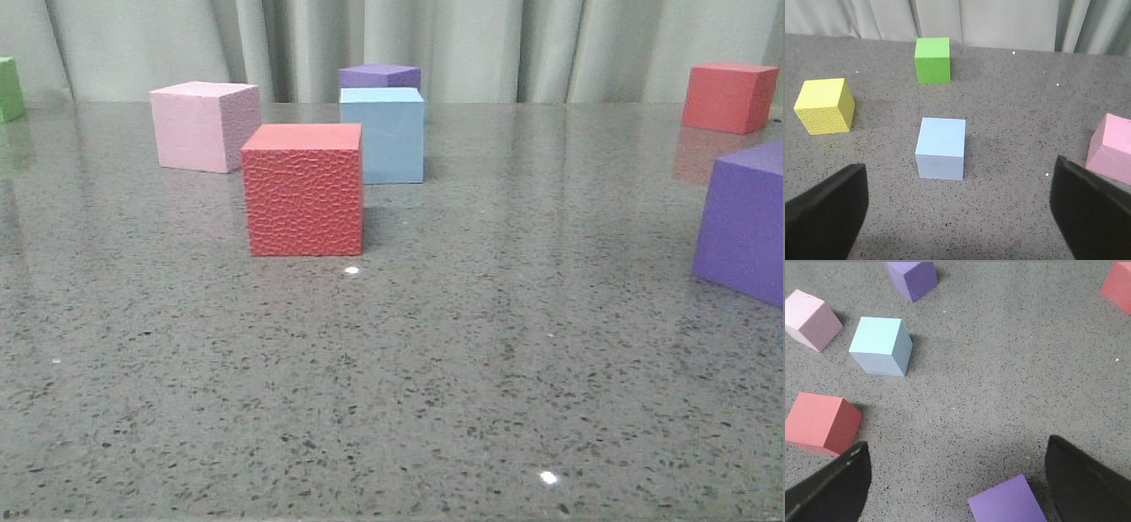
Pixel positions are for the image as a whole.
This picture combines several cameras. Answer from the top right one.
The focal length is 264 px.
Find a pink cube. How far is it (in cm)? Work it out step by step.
Pixel: (1111, 147)
Opposite edges: (1107, 176), (1120, 117)
Span in pixels = sqrt((1120 - 1107)^2 + (176 - 117)^2) = 60 px
Actual span: about 8.1 cm
Distance from the camera = focal length * actual span / span in pixels = 264 * 8.1 / 60 = 35.6 cm
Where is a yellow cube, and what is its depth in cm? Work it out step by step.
Pixel: (826, 105)
Opposite edges: (794, 109), (854, 104)
Span in pixels = sqrt((854 - 794)^2 + (109 - 104)^2) = 60 px
Actual span: about 9.0 cm
Distance from the camera = focal length * actual span / span in pixels = 264 * 9.0 / 60 = 39.6 cm
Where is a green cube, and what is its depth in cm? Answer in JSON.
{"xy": [932, 60], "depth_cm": 45.6}
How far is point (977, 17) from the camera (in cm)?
54.5
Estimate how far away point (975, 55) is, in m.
0.56
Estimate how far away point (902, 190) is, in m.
0.36
